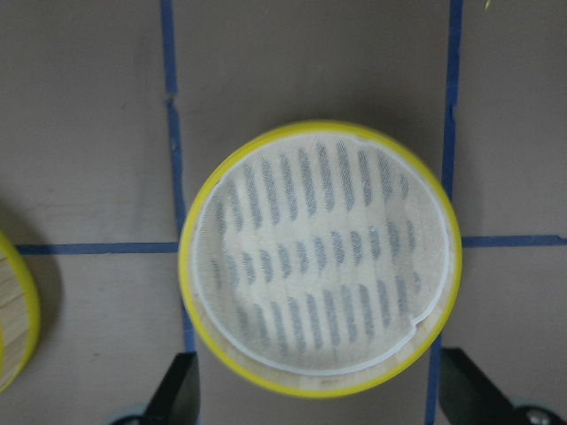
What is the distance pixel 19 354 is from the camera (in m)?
0.38

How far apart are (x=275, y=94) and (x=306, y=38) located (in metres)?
0.05

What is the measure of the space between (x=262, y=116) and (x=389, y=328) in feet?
0.72

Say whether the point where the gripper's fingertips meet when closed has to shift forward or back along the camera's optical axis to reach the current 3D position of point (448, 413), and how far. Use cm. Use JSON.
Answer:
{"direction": "back", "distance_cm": 2.1}

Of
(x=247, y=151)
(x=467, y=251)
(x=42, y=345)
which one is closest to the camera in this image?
(x=247, y=151)

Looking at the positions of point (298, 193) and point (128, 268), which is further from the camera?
point (128, 268)

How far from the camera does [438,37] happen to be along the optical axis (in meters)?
0.34

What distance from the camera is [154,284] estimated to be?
1.292 ft

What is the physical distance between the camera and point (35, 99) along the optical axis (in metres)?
0.36

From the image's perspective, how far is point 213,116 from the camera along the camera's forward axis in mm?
360

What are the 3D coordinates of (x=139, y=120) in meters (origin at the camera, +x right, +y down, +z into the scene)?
(-0.128, -0.081, 0.361)

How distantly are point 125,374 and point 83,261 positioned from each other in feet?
0.40

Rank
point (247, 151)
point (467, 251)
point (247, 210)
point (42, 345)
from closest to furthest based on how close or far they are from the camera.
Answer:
point (247, 151) < point (247, 210) < point (467, 251) < point (42, 345)

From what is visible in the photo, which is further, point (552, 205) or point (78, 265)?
point (78, 265)

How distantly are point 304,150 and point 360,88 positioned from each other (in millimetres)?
75

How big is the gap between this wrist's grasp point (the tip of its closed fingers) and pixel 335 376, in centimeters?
23.2

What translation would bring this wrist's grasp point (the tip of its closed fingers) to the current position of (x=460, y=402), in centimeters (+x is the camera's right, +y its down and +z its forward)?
(4.3, 0.2, -3.1)

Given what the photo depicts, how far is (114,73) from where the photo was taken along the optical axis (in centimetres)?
35.3

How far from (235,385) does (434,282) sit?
8.71 inches

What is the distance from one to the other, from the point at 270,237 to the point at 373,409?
212 millimetres

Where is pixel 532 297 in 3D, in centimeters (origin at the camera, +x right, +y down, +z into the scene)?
(23.1, 7.9, 38.4)

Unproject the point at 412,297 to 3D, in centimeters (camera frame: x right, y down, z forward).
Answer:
(11.2, 7.4, 36.3)

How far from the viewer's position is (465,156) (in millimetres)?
359

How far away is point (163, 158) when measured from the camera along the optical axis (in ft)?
1.21

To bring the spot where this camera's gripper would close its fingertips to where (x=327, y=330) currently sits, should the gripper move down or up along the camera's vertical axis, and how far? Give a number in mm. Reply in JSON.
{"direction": "down", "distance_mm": 50}

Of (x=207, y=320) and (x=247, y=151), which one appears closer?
(x=247, y=151)

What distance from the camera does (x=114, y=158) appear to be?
0.37 m
